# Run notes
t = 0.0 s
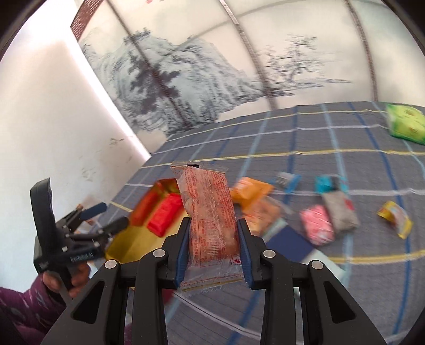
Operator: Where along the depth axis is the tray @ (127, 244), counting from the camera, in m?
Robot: 0.316 meters.
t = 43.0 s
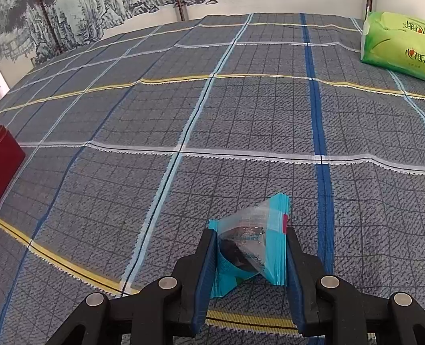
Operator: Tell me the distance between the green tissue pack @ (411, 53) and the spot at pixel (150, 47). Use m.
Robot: 0.396 meters.
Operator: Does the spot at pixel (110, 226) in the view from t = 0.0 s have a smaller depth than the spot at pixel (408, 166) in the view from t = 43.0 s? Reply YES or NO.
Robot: NO.
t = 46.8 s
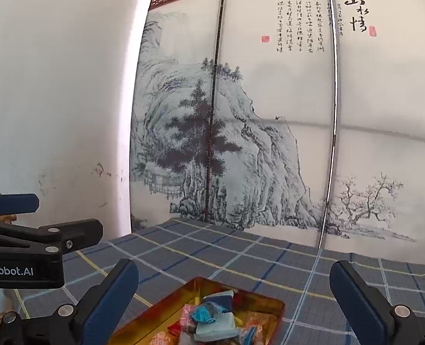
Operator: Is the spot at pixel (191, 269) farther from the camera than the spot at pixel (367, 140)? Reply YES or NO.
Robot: NO.
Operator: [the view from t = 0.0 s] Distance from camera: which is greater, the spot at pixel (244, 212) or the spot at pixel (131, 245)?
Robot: The spot at pixel (131, 245).
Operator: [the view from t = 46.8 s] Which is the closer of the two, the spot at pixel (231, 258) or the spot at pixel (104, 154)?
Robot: The spot at pixel (231, 258).
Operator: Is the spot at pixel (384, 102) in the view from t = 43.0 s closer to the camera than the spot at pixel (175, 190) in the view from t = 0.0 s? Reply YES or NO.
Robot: YES.
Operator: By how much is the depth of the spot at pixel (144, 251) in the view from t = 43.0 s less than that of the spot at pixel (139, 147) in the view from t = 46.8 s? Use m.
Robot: 1.029 meters.
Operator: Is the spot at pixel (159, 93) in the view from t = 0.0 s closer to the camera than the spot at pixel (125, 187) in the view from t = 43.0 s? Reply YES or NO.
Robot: NO.
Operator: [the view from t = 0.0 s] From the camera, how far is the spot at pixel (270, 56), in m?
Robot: 0.489 meters.
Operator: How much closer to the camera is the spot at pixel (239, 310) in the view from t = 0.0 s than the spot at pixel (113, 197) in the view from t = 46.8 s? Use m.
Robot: 1.091 meters.
